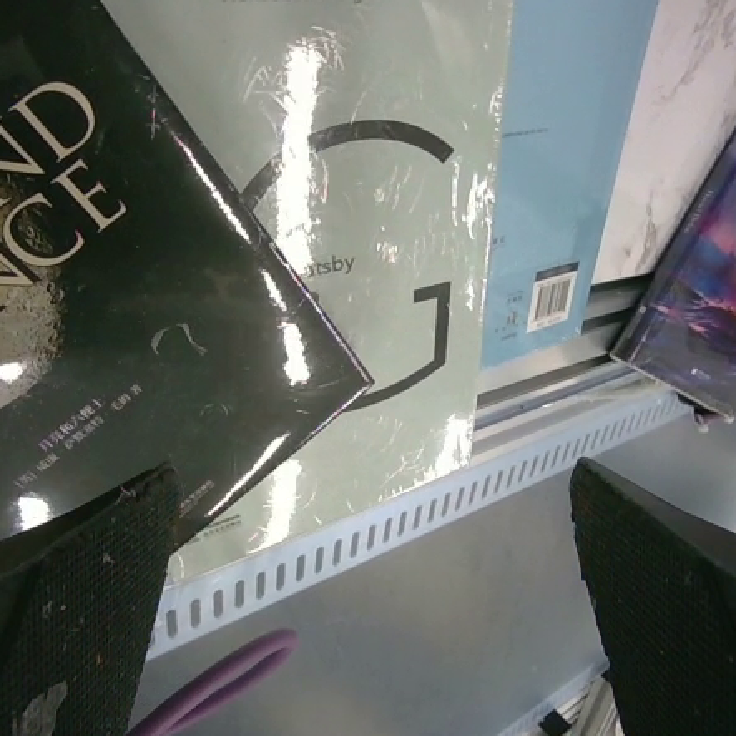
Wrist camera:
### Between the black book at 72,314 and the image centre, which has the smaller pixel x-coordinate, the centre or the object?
the object

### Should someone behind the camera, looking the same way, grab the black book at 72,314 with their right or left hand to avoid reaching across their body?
left

